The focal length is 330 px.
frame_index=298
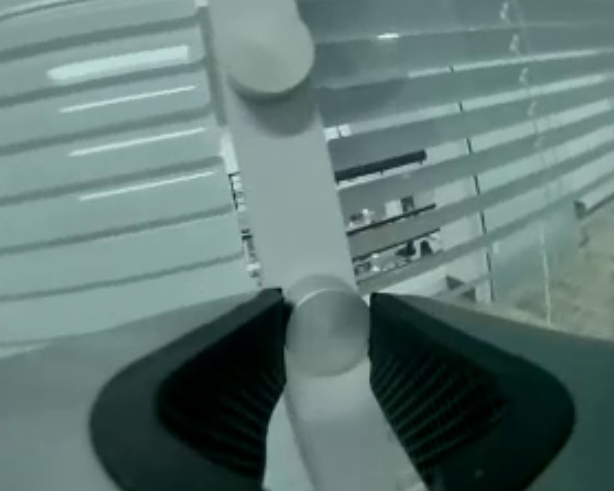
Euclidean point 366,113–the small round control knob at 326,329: 9.8 centimeters
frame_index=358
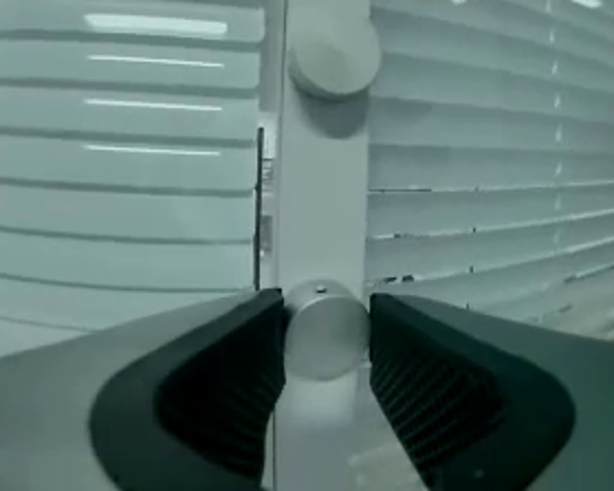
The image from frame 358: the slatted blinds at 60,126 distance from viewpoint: 11.2 centimeters
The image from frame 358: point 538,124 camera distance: 15.8 centimeters
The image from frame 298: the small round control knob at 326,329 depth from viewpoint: 11.3 centimeters
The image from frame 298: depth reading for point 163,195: 13.0 centimeters
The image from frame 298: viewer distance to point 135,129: 12.1 centimeters
